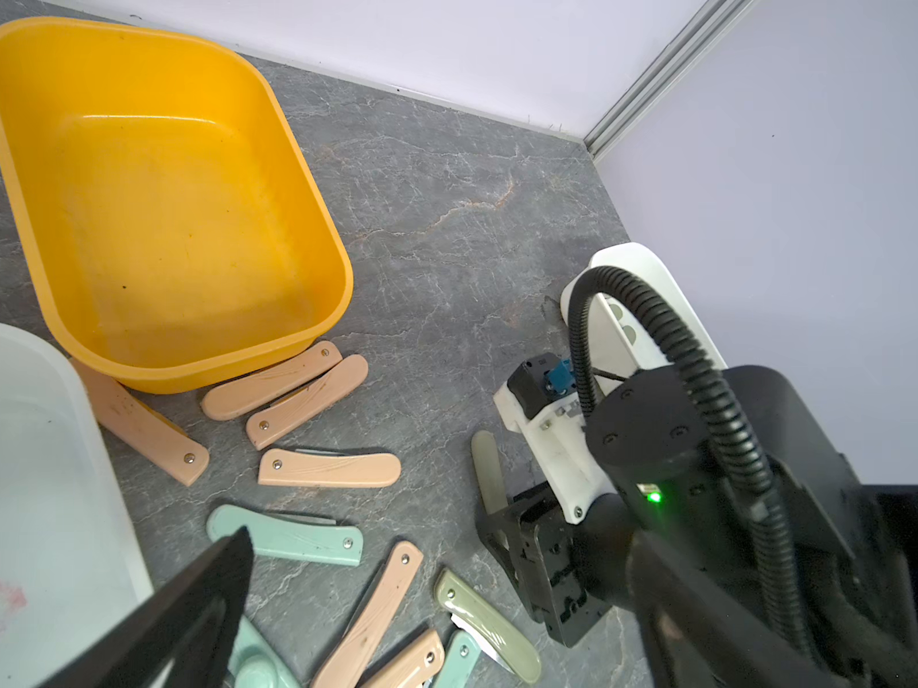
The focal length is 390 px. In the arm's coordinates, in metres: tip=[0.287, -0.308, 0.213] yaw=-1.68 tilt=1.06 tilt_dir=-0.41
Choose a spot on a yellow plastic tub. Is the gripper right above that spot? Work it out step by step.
Yellow plastic tub: pixel (187, 259)
Where the gripper would land: (285, 567)
Gap right in the picture ≈ -0.105 m
Gap up in the picture ≈ 0.191 m
Picture right, in the arm's axes = (cos(yaw), sin(yaw)) = (cos(-1.68), sin(-1.68)) = (-0.109, -0.994)
Picture up, in the arm's axes = (-sin(yaw), cos(yaw)) = (0.994, -0.109)
Move = gap right × picture right + gap up × picture up = -0.105 × (-0.109, -0.994) + 0.191 × (0.994, -0.109) = (0.201, 0.084) m
New position = tip + move = (0.287, -0.308) + (0.201, 0.084) = (0.488, -0.224) m
Length of the move = √(0.201² + 0.084²) = 0.218 m
Lined up (within 0.02 m)? 0.218 ≥ 0.02, so no
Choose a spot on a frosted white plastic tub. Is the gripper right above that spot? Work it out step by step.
Frosted white plastic tub: pixel (7, 571)
Where the gripper would land: (285, 567)
Gap right in the picture ≈ -0.134 m
Gap up in the picture ≈ -0.003 m
Picture right, in the arm's axes = (cos(yaw), sin(yaw)) = (cos(-1.68), sin(-1.68)) = (-0.109, -0.994)
Picture up, in the arm's axes = (-sin(yaw), cos(yaw)) = (0.994, -0.109)
Move = gap right × picture right + gap up × picture up = -0.134 × (-0.109, -0.994) + (-0.003) × (0.994, -0.109) = (0.012, 0.134) m
New position = tip + move = (0.287, -0.308) + (0.012, 0.134) = (0.299, -0.174) m
Length of the move = √(0.012² + 0.134²) = 0.135 m
Lined up (within 0.02 m)? 0.135 ≥ 0.02, so no
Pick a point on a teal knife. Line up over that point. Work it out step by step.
Teal knife: pixel (302, 538)
Where the gripper would land: (285, 567)
Gap right in the picture ≈ 0.006 m
Gap up in the picture ≈ 0.016 m
Picture right, in the arm's axes = (cos(yaw), sin(yaw)) = (cos(-1.68), sin(-1.68)) = (-0.109, -0.994)
Picture up, in the arm's axes = (-sin(yaw), cos(yaw)) = (0.994, -0.109)
Move = gap right × picture right + gap up × picture up = 0.006 × (-0.109, -0.994) + 0.016 × (0.994, -0.109) = (0.015, -0.008) m
New position = tip + move = (0.287, -0.308) + (0.015, -0.008) = (0.302, -0.316) m
Length of the move = √(0.015² + (-0.008)²) = 0.017 m
Lined up already (within 0.02 m)? 0.017 < 0.02, so yes
